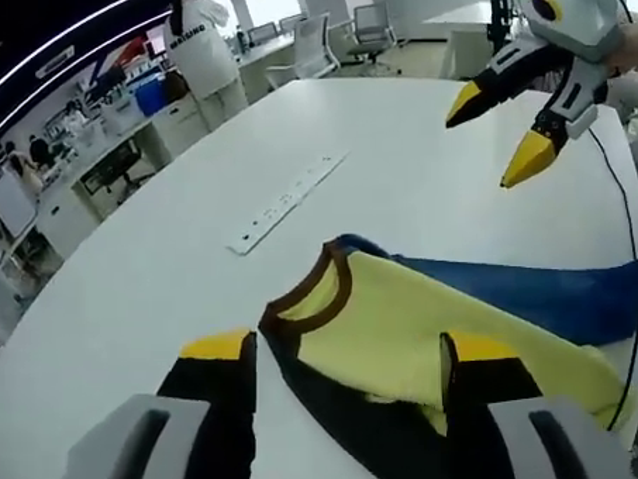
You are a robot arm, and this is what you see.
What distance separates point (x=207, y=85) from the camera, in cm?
Approximately 177.4 centimeters

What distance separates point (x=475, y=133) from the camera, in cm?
Approximately 50.6 centimeters

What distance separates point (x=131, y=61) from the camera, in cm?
Approximately 544.4 centimeters

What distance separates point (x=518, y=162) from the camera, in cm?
Approximately 16.3 centimeters

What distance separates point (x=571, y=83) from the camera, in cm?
Approximately 13.2 centimeters

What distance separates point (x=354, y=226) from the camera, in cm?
Approximately 43.5 centimeters

